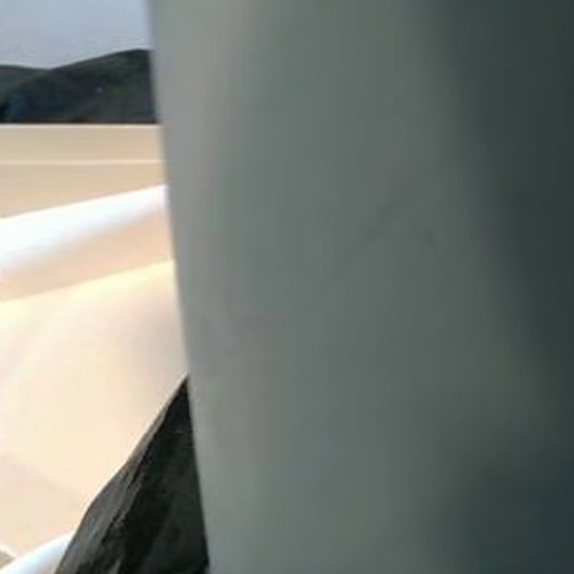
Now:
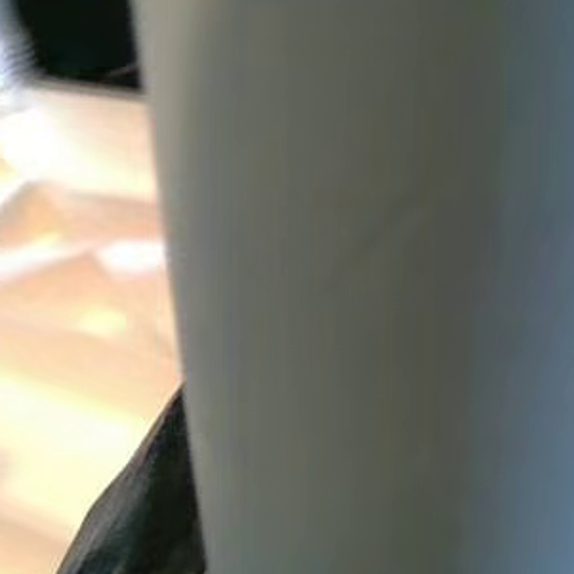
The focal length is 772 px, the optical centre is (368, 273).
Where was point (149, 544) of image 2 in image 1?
on the gripper
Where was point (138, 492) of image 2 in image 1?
on the gripper
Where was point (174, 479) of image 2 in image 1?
on the gripper
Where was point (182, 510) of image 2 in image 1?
on the gripper
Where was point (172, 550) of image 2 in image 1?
on the gripper
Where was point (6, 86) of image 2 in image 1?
out of view
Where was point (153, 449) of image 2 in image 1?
on the gripper
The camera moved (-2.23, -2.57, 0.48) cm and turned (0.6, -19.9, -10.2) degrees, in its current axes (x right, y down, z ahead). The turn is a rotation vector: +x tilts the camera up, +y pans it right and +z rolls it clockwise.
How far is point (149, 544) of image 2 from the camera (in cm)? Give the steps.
In image 1: it moves with the camera, so can't triangulate
Depth by eye ≈ 6.3 cm
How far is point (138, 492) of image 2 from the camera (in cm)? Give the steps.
In image 1: it moves with the camera, so can't triangulate
Depth by eye ≈ 6.7 cm
